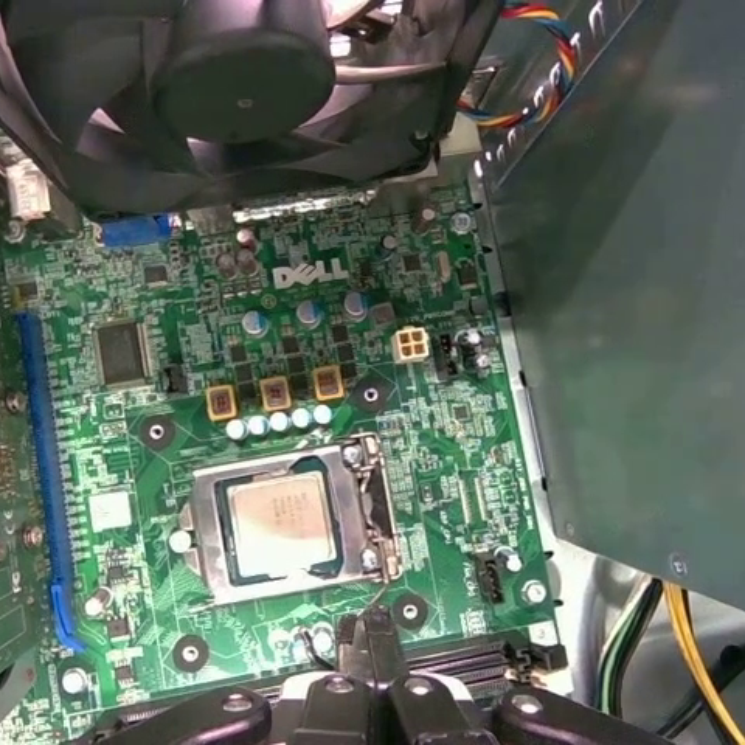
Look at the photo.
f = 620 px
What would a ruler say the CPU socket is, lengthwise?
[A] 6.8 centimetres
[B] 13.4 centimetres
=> [A]
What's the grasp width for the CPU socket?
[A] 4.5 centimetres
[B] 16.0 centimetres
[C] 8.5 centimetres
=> [A]
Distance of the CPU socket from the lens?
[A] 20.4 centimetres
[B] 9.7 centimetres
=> [A]
